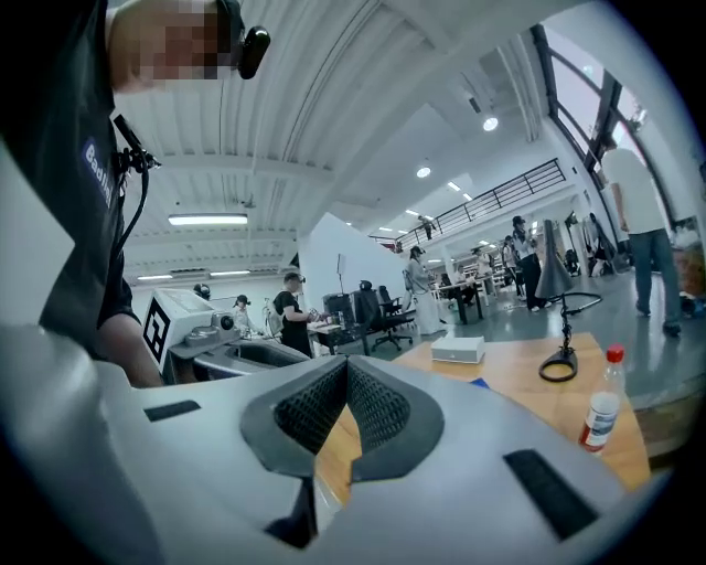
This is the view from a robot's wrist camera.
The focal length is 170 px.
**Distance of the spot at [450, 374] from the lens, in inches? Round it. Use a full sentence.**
From where the picture was taken, the spot at [450, 374] is about 23 in away.

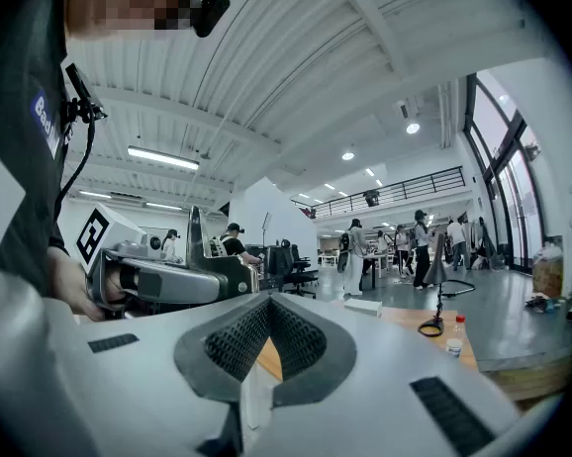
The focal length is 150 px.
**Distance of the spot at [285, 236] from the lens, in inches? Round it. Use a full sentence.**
From where the picture was taken, the spot at [285, 236] is about 172 in away.

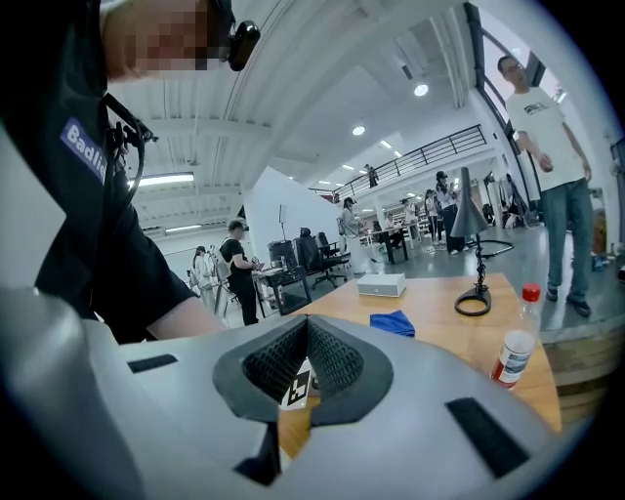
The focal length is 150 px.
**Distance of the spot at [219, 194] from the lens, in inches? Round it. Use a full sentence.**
From where the picture was taken, the spot at [219, 194] is about 121 in away.

